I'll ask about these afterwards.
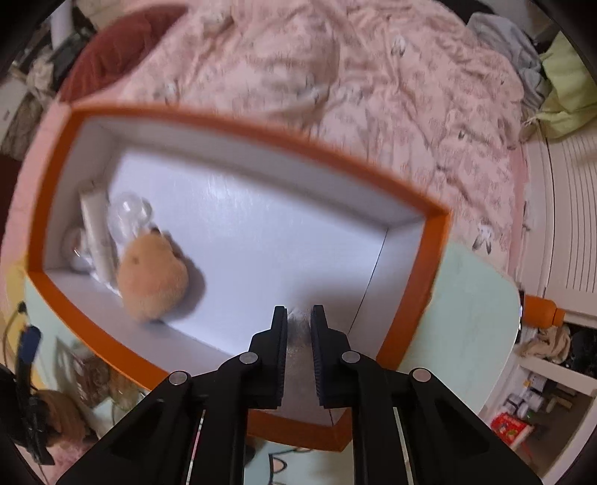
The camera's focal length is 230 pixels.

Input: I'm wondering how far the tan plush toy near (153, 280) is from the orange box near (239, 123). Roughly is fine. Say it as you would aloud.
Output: ninety-six millimetres
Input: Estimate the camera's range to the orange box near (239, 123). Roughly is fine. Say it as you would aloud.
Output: eighty-five millimetres
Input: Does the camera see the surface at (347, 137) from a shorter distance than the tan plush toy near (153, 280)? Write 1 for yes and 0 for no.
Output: 0
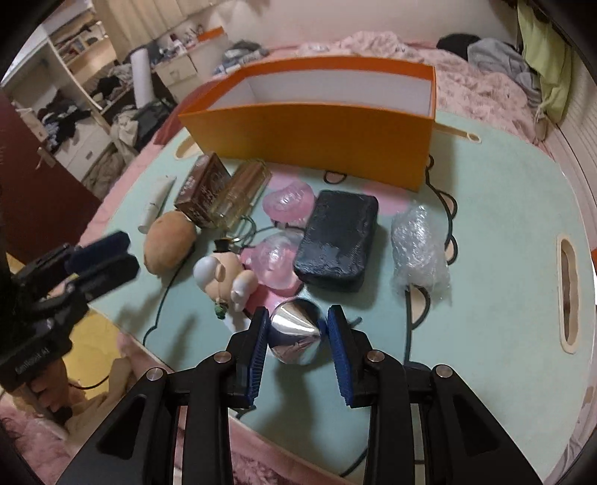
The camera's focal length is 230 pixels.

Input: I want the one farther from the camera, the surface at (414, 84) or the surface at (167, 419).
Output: the surface at (414, 84)
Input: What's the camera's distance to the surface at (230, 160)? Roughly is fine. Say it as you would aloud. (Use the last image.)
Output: two hundred thirty millimetres
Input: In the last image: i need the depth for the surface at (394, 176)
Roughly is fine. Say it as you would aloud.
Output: one hundred fifty-three millimetres
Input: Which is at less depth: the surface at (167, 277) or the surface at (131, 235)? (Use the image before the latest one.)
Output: the surface at (167, 277)
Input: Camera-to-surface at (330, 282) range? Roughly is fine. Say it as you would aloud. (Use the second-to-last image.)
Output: one hundred forty-six millimetres
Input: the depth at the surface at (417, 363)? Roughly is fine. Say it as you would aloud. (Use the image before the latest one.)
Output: one hundred fifty-one millimetres
